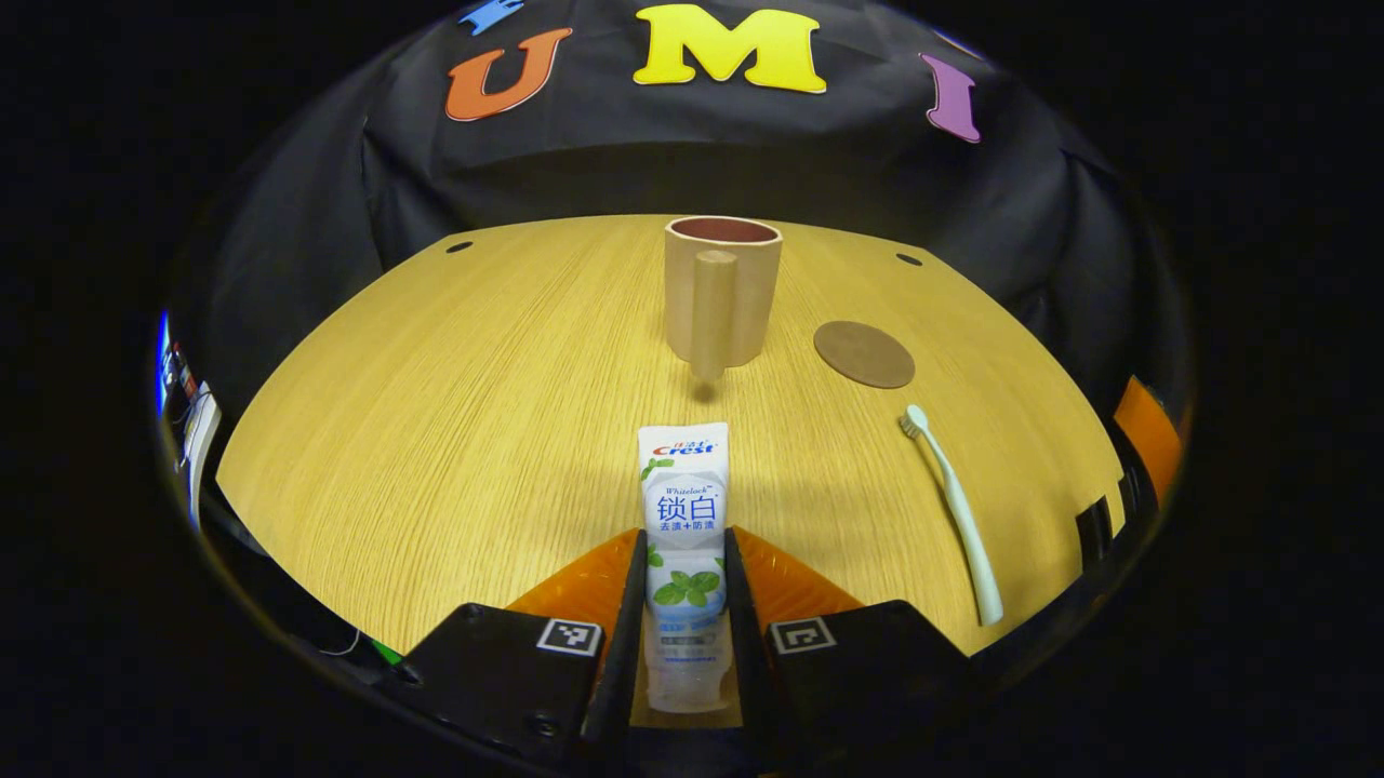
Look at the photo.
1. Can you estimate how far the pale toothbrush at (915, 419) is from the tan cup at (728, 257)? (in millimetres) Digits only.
167
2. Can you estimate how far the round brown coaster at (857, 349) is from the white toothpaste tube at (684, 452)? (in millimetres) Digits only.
204
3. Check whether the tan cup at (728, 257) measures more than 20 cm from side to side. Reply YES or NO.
NO
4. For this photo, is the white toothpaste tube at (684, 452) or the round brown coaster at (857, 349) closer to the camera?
white toothpaste tube
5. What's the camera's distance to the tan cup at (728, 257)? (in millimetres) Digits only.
165
